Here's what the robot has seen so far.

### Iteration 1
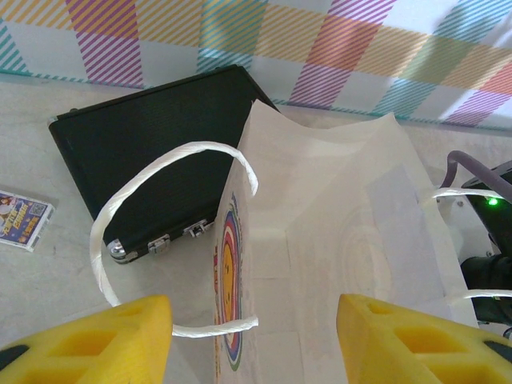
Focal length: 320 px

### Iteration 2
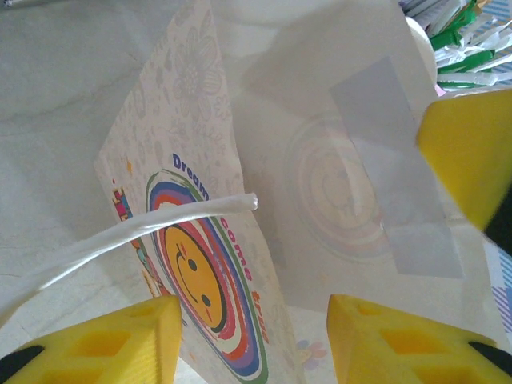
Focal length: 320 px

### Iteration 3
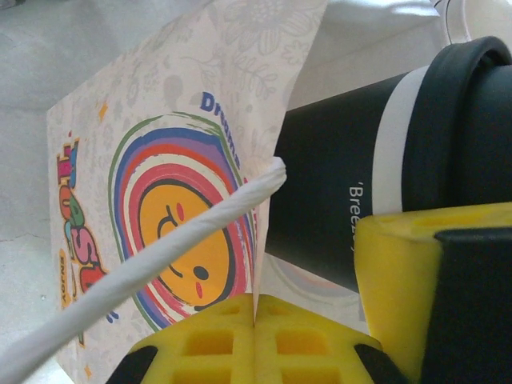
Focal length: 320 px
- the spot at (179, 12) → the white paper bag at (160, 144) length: 0.295 m
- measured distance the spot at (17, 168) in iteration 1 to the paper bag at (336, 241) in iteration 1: 0.422 m
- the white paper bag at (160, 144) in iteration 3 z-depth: 0.135 m
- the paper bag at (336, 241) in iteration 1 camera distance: 0.313 m
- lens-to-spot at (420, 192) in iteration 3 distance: 0.071 m
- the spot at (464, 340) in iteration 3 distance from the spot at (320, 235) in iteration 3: 0.052 m
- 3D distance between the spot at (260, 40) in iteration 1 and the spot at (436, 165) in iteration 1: 0.401 m
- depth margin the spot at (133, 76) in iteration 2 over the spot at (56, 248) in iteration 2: 0.061 m
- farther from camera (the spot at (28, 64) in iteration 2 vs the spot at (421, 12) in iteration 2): the spot at (421, 12) in iteration 2
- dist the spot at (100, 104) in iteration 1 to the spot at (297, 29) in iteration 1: 0.300 m
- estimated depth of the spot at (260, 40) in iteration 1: 0.476 m
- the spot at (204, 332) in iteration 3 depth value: 0.071 m
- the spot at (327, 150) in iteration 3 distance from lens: 0.095 m
